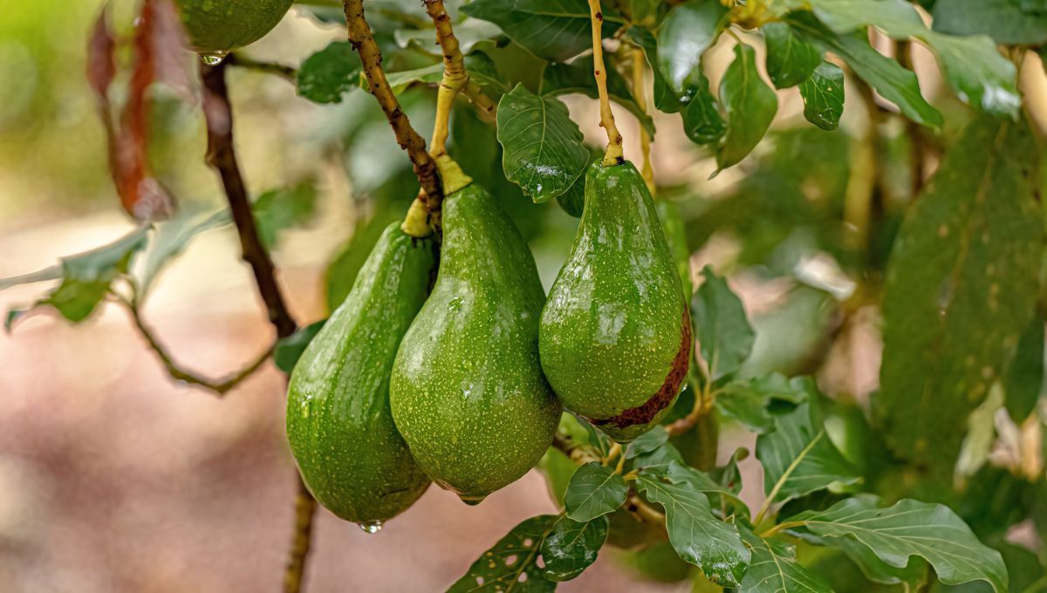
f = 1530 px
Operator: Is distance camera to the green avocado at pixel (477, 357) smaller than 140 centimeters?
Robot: Yes
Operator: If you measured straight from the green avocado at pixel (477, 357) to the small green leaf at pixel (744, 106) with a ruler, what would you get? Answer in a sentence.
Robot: A string stretched from the green avocado at pixel (477, 357) to the small green leaf at pixel (744, 106) would measure 21 centimeters.
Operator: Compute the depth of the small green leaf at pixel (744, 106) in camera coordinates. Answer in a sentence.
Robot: The estimated depth of the small green leaf at pixel (744, 106) from the camera is 77 centimeters.
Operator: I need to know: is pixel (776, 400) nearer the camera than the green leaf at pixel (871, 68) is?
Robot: No
